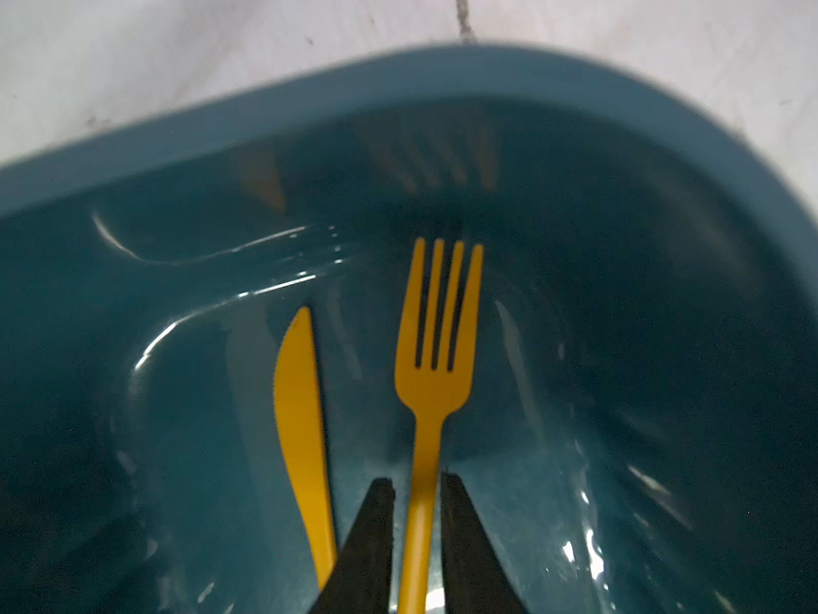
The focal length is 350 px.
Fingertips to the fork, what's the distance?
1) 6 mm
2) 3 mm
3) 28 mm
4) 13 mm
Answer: 3)
